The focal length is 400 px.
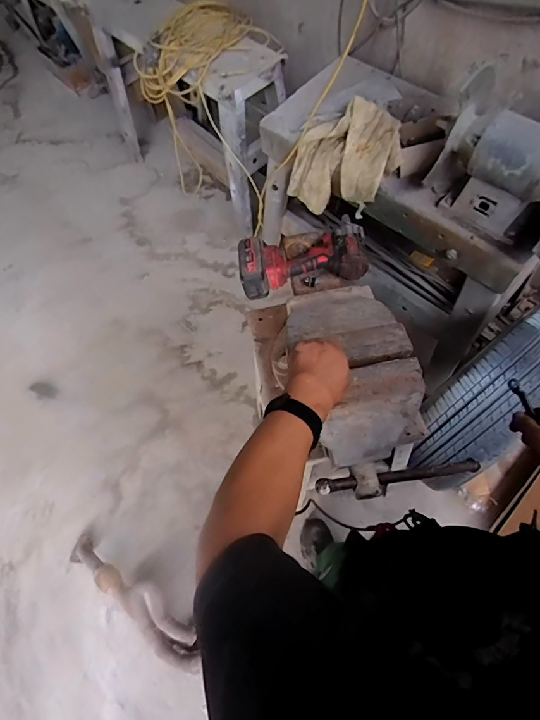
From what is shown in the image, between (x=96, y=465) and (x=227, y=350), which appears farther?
(x=227, y=350)

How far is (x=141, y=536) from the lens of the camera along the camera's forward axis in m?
1.475

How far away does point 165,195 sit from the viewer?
7.194ft

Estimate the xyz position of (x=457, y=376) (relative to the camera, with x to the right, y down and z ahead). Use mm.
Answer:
(464, 41, 988)

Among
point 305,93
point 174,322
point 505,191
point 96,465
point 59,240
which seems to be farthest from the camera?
point 59,240

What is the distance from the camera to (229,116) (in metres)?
1.417

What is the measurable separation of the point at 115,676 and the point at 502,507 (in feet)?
4.402

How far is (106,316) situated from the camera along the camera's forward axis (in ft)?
6.375

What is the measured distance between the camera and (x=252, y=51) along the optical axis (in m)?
1.383

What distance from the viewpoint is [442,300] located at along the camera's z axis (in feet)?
5.545

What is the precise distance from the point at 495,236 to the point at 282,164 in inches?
28.91

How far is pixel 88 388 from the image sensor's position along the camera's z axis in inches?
67.43

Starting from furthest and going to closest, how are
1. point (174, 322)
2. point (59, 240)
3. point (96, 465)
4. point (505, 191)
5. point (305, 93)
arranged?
point (59, 240) → point (174, 322) → point (96, 465) → point (305, 93) → point (505, 191)

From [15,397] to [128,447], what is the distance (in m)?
0.719

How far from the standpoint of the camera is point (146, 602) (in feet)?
4.186

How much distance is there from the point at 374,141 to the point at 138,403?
1255 millimetres

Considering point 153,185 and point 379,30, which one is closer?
point 379,30

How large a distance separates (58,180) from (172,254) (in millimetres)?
811

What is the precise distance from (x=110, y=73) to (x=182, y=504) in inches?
76.37

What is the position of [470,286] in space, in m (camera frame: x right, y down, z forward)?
(0.569, -0.207, 1.135)

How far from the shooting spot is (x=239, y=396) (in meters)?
1.649

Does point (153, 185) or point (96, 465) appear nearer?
point (96, 465)

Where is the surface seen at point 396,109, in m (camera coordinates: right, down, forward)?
(0.415, -0.824, 1.313)
